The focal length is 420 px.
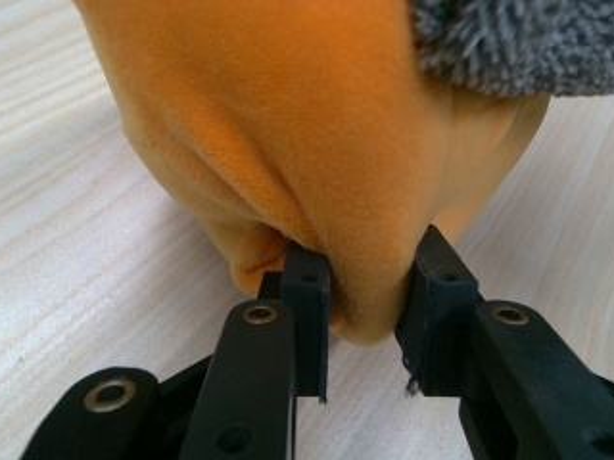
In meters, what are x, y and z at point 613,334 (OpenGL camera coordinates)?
(0.125, -0.043, -0.163)

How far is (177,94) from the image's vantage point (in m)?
0.090

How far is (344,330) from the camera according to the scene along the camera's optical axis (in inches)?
3.80

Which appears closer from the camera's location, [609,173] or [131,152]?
[131,152]

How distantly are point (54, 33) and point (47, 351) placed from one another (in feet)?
0.476

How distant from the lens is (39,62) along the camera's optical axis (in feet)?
0.584

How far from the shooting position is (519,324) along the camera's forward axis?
65mm

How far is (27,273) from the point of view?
0.132 metres

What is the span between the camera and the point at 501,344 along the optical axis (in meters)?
0.061

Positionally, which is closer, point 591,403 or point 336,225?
point 591,403

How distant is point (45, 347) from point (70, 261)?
2.8 centimetres

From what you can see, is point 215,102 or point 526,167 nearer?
point 215,102

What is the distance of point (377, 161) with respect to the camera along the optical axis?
0.282 ft

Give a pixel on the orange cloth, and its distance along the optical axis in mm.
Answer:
[302, 123], 83 mm

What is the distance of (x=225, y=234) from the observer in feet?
0.339

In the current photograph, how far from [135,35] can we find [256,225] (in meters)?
0.046

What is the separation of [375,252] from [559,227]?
0.151 meters

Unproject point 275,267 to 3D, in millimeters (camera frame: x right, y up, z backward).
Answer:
(-7, -9, -99)
